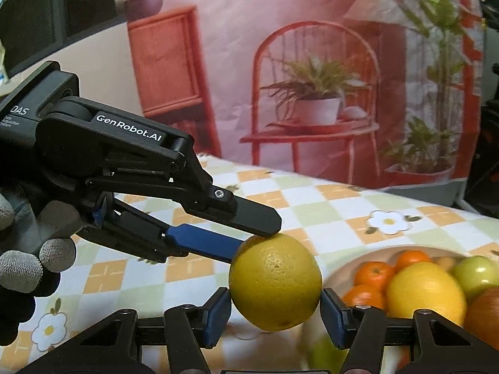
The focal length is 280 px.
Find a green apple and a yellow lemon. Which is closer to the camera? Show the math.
Green apple: at (477, 273), depth ≈ 17.8 cm
Yellow lemon: at (274, 280), depth ≈ 12.5 cm
Depths: 12.5 < 17.8
Closer to the camera: yellow lemon
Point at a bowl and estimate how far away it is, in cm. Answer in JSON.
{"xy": [314, 341], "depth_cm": 18.3}
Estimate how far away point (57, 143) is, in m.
0.102
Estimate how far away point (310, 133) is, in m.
0.843
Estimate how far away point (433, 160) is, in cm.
96.0
